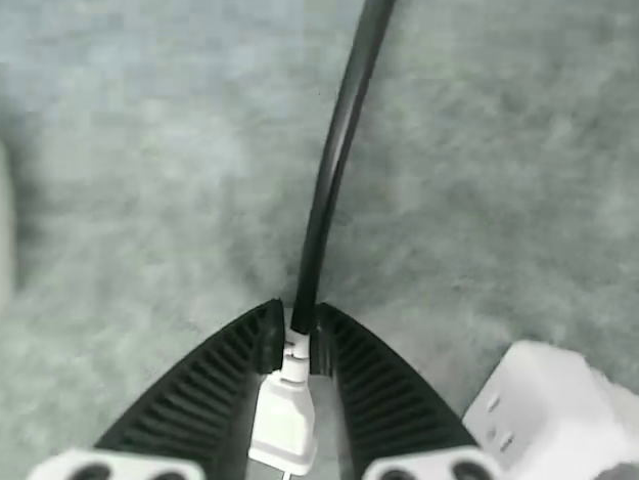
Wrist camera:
[request] Estimate how far from the lens pixel <598, 131> is. Use meters. A rough figure will do.
[reply] 0.10 metres
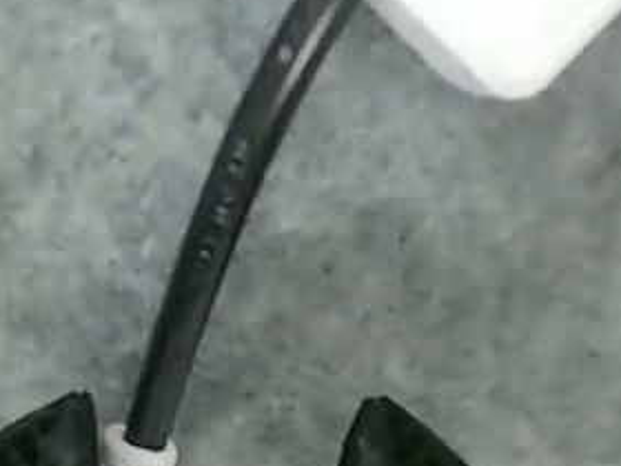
[request] Estimate how far from the lens pixel <16, 76> is. Use meters. A rough figure will do.
[reply] 0.11 metres
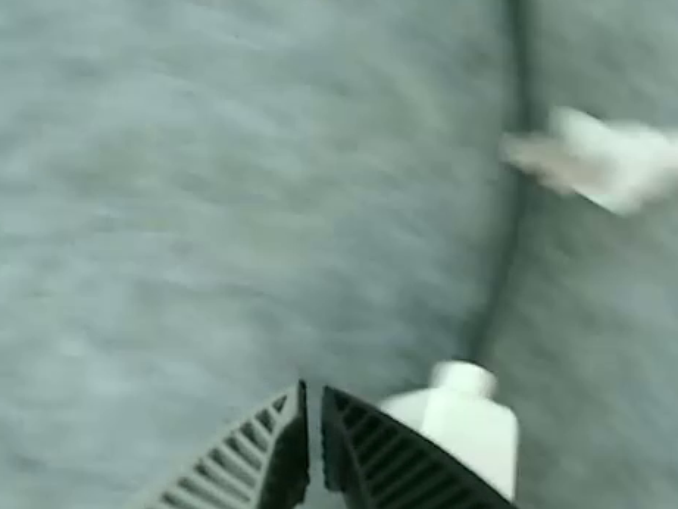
[request] Estimate how far from the lens pixel <536, 97> is. Use meters. A rough figure will do.
[reply] 0.15 metres
